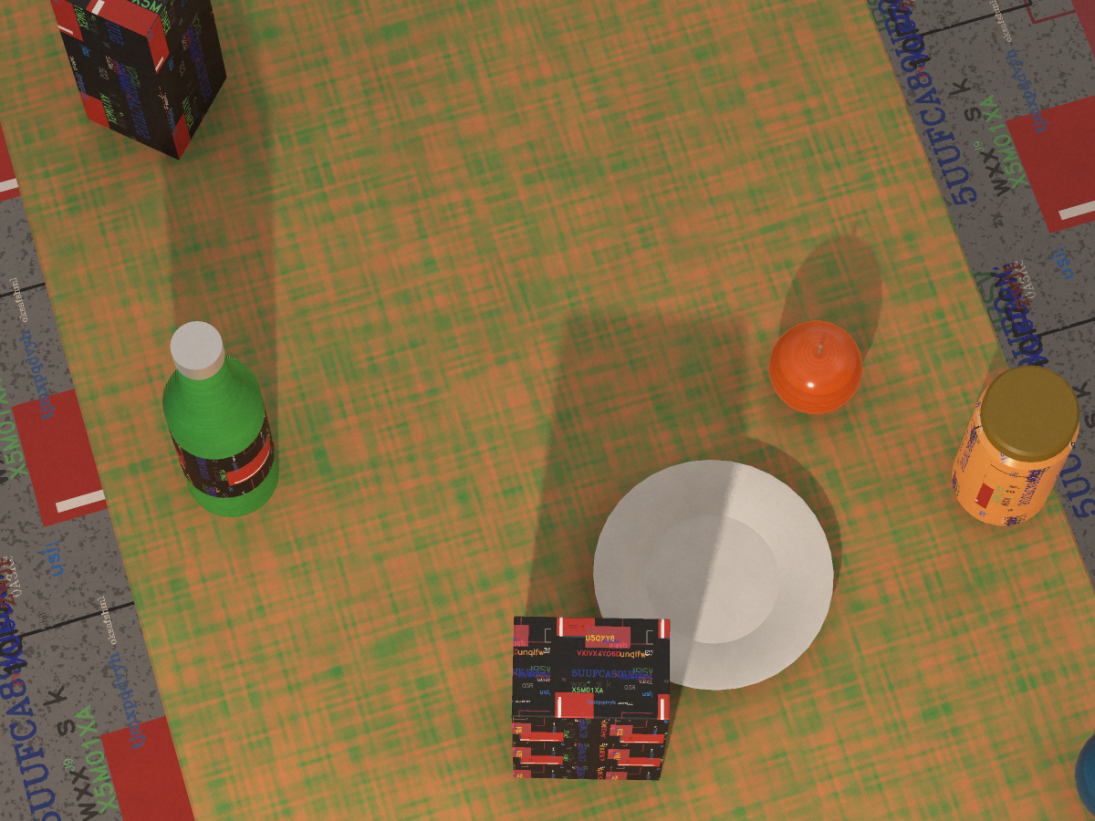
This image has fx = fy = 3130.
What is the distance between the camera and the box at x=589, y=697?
Roughly 1.81 meters.
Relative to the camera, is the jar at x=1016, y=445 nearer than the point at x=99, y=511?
Yes.
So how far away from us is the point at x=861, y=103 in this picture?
Roughly 2.11 meters.
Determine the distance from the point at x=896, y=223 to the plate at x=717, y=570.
Roughly 0.27 meters.
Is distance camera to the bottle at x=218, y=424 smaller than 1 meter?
No.
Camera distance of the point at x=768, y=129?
Roughly 2.11 meters.
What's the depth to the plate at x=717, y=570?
Roughly 2.00 meters.
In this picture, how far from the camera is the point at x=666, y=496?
Roughly 2.01 meters.
